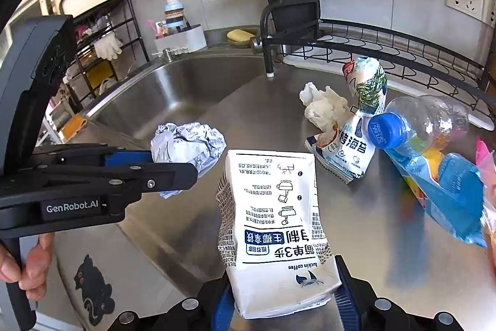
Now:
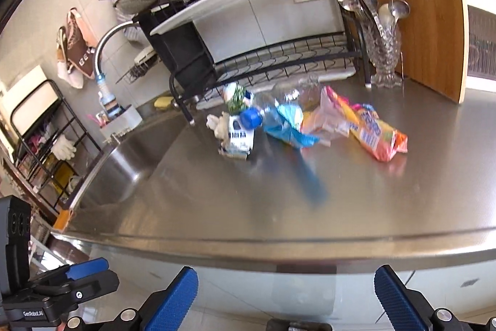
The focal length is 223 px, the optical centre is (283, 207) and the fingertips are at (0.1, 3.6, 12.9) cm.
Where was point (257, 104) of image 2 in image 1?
[398, 112]
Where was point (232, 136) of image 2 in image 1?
[348, 143]
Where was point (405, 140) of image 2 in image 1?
out of view
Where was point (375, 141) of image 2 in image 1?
out of view
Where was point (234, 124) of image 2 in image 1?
[357, 125]
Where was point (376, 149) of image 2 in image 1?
out of view
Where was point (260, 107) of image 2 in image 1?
[406, 123]
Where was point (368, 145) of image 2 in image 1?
out of view
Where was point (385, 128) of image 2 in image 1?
out of view
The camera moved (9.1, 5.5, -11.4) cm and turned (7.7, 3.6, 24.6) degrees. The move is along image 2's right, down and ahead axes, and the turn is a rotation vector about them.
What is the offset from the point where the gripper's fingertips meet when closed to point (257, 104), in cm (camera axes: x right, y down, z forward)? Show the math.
In image 1: (398, 112)
Lens distortion: too large to triangulate
Estimated depth: about 29.0 cm
Right of the camera: about -3.8 cm
Down from the camera: about -14.6 cm
From the fingertips = (right, down, depth) - fingertips = (-3.8, -14.6, 29.0) - (0.1, 3.6, 12.9) = (-3.9, -18.2, 16.1) cm
Between the fingers? no
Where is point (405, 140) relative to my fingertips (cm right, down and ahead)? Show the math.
In image 1: out of view, so can't triangulate
Estimated depth: about 21.8 cm
Right of the camera: about 13.8 cm
Down from the camera: about -7.6 cm
From the fingertips = (right, down, depth) - fingertips = (13.8, -7.6, 21.8) - (0.1, 3.6, 12.9) = (13.7, -11.2, 8.9) cm
Between the fingers? no
